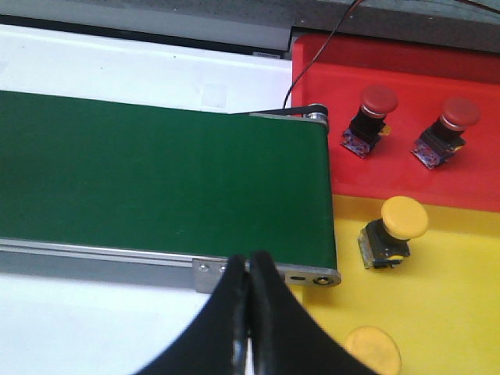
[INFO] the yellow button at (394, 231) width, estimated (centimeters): 3.6
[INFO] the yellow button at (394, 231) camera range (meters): 0.306
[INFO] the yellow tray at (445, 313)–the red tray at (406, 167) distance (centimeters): 16.1
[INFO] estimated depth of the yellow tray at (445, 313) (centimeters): 34.3
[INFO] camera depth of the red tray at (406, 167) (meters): 0.436
